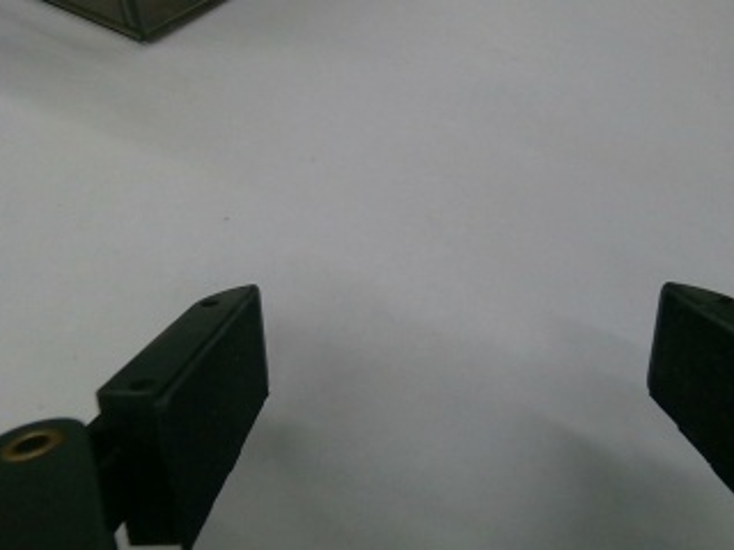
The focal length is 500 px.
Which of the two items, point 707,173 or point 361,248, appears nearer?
point 361,248

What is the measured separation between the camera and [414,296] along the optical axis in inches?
5.12

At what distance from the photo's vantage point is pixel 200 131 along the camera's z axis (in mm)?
164

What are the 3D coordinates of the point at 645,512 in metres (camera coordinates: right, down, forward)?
(0.058, 0.050, 0.099)

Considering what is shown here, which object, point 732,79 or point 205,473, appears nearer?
point 205,473

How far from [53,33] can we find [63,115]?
5.0 centimetres

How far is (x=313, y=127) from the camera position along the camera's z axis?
0.554ft

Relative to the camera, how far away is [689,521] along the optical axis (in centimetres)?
9.8

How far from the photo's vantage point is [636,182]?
162 mm

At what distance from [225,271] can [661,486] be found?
11.4 centimetres

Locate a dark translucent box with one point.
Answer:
(136,12)

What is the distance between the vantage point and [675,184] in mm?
162

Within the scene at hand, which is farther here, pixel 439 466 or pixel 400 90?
pixel 400 90

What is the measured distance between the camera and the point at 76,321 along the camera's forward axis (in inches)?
4.77

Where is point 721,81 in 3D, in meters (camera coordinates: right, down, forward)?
(0.157, -0.086, 0.206)

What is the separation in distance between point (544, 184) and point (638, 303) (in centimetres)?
4.9

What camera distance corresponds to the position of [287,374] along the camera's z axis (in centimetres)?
11.5

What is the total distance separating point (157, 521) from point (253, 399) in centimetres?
2.7
